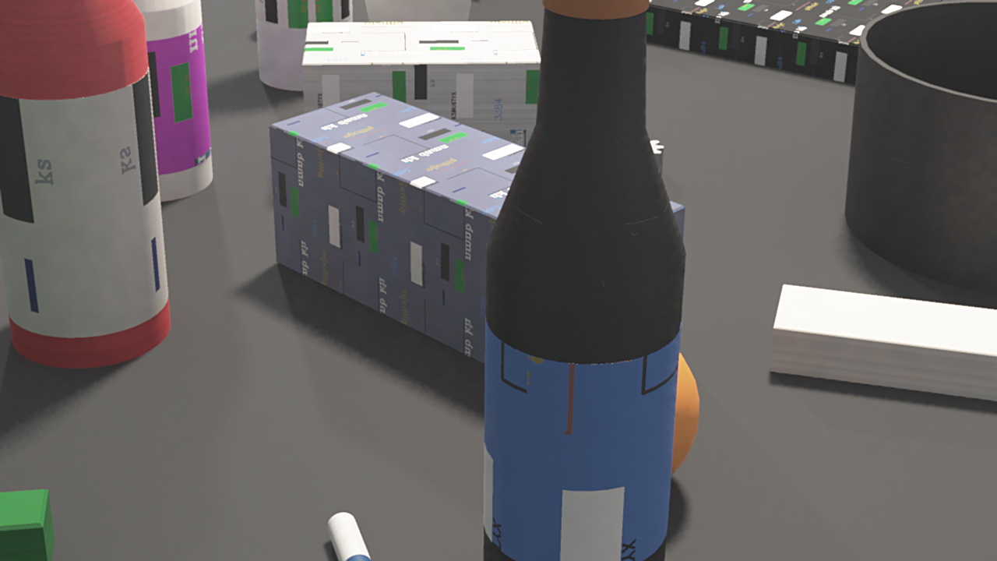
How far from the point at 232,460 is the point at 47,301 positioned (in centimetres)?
11.7

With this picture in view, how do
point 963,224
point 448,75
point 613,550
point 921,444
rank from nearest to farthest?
point 613,550
point 921,444
point 963,224
point 448,75

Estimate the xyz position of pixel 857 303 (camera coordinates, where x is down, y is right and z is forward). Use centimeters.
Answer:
(1.0, 15.7, 71.9)

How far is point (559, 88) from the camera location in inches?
18.07

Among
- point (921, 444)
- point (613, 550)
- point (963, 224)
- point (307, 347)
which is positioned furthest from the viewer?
point (963, 224)

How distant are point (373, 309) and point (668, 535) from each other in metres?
0.21

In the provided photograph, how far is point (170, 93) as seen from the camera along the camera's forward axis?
0.84m

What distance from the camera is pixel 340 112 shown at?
0.78 metres

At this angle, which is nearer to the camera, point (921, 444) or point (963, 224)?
point (921, 444)

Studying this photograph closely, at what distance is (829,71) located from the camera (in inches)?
41.28

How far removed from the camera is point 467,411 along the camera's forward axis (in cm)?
67.6

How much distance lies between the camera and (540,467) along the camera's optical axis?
49.6 cm

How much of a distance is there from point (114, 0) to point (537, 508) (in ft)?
0.95

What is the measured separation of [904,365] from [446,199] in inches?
8.07

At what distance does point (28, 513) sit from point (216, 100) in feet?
1.56

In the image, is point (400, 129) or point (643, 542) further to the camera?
point (400, 129)

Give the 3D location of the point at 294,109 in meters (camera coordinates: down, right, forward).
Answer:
(-0.103, -0.123, 0.990)

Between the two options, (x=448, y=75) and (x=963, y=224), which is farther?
(x=448, y=75)

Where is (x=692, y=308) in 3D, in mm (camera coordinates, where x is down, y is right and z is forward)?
(13, 90, 761)

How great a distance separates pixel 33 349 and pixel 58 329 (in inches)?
0.72

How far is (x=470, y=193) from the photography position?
0.70 m

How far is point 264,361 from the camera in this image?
28.02 inches

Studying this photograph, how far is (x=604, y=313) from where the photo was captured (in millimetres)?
470
